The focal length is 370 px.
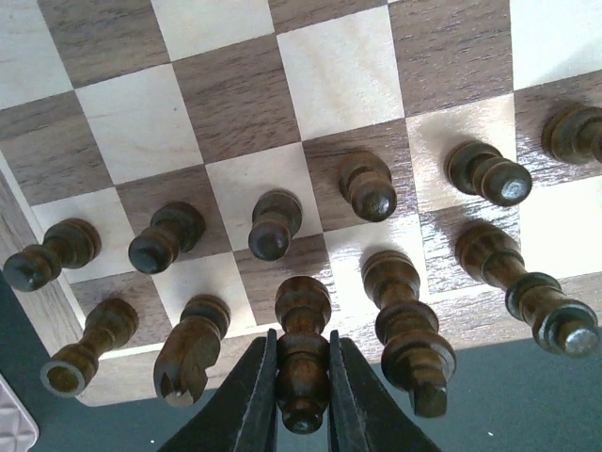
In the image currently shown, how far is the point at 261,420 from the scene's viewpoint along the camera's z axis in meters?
0.06

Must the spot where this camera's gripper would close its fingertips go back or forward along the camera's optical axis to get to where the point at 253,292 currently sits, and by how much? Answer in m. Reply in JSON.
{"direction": "forward", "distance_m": 0.032}

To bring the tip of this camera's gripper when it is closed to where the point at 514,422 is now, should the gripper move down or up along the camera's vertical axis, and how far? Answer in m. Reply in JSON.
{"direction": "down", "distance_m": 0.059}

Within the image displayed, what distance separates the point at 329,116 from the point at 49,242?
0.09m

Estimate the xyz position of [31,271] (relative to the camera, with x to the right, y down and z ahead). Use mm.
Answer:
(-74, 12, 99)

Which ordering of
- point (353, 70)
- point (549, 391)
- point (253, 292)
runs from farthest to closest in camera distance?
point (549, 391)
point (253, 292)
point (353, 70)

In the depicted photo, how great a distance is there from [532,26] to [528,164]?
0.04 metres

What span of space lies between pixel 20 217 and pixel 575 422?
0.808 ft

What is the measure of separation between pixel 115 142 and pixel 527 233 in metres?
0.13

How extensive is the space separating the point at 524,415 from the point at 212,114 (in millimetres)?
189

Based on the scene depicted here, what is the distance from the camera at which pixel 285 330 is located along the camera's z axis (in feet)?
0.32

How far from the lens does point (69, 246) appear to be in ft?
0.37

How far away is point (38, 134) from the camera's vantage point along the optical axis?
0.367 feet

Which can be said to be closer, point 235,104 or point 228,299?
point 235,104

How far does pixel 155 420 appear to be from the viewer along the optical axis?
0.18 meters

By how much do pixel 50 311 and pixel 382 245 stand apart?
122 mm

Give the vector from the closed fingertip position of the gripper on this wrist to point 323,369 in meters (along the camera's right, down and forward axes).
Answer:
(0.004, -0.001, -0.012)

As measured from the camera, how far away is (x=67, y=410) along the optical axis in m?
0.18

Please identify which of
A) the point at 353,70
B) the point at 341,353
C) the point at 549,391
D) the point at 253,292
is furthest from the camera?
the point at 549,391

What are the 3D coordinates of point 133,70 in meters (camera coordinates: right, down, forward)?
(-0.048, -0.045, 0.104)

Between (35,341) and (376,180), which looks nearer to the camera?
(376,180)

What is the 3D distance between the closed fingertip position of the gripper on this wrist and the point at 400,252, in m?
0.05

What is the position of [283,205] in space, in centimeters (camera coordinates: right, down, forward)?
(-0.6, -0.7, 10.6)

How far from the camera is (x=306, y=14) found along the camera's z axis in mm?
98

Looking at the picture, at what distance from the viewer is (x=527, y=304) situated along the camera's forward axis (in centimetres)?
8.5

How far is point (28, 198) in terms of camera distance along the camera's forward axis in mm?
119

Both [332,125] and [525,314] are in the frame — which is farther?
[332,125]
